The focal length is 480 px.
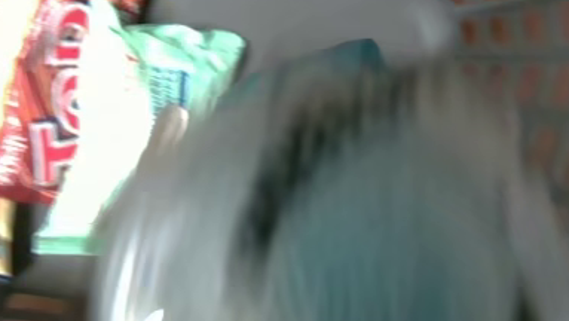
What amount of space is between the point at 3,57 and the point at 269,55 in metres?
0.13

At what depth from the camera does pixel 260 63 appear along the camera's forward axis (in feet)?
0.92

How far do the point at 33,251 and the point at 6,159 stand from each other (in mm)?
58

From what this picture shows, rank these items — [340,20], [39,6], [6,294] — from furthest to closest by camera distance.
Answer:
[340,20] > [6,294] > [39,6]

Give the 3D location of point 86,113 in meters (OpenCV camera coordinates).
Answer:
(-0.095, -0.022, 0.239)

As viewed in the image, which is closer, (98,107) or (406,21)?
(98,107)

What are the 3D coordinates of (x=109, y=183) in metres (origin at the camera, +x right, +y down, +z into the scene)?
(-0.086, 0.012, 0.245)

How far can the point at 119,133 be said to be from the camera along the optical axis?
242 mm

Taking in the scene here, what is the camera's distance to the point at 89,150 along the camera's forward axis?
0.24 metres

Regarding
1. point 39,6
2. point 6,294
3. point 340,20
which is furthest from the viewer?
point 340,20

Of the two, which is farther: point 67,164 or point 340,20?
point 340,20

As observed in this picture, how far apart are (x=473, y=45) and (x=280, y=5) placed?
119mm

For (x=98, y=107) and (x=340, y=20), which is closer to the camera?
(x=98, y=107)

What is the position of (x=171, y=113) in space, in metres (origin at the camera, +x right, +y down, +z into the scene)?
(-0.057, -0.024, 0.250)

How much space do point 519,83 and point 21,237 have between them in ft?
0.90

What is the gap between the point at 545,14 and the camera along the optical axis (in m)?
0.23

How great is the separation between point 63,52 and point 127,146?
51mm

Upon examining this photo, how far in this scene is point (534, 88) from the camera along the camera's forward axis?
24.2cm

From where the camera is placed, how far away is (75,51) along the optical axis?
0.767 ft

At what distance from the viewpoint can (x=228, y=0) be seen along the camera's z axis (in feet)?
0.88

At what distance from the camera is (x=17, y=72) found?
0.23m

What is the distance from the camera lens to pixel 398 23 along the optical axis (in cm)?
29.6
